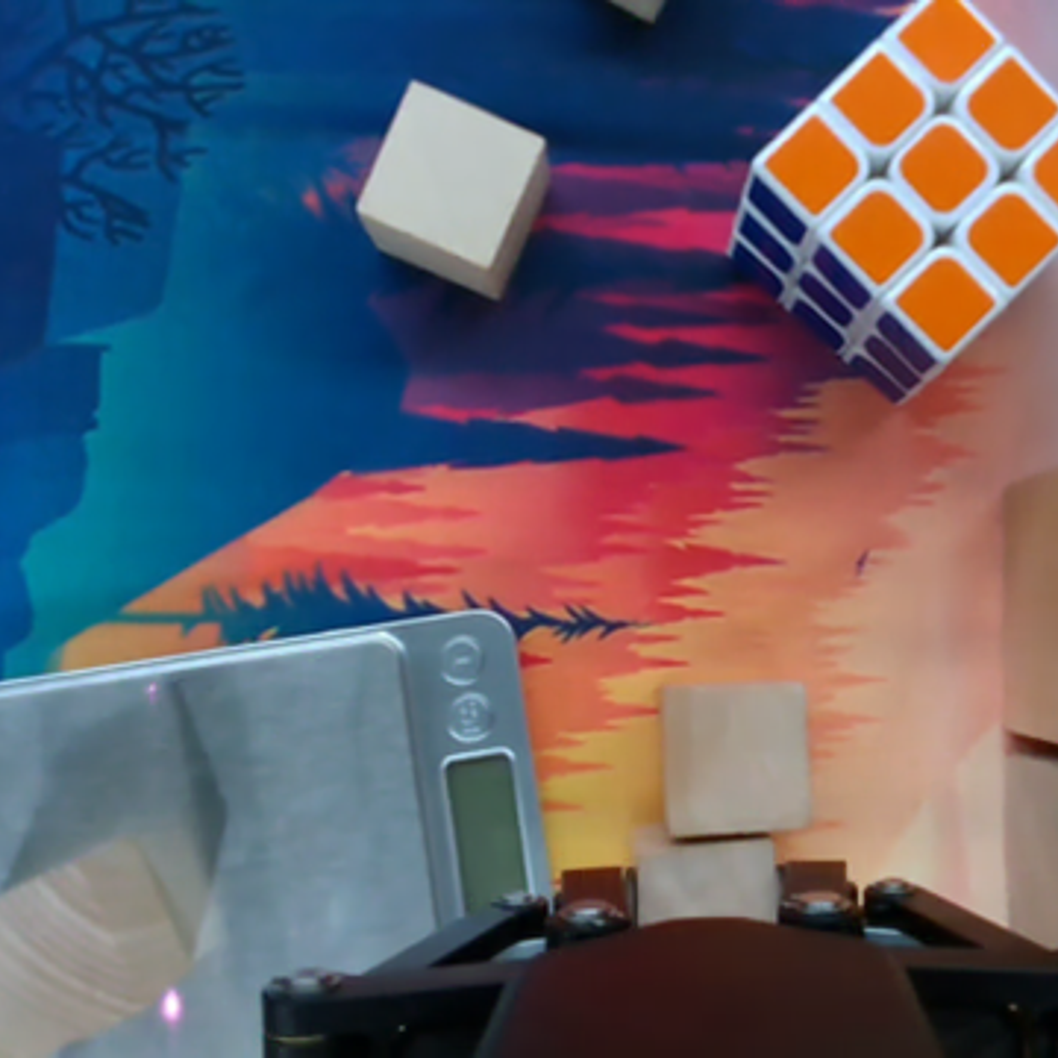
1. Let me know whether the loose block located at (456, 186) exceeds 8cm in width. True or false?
False.
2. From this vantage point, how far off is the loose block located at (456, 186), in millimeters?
279mm.
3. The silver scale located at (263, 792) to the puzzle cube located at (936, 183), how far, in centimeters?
18.8cm.
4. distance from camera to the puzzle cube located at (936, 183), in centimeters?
26.2cm.
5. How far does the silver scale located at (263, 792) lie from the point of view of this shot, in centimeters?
28.3cm.
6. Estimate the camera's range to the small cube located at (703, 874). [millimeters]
271mm.
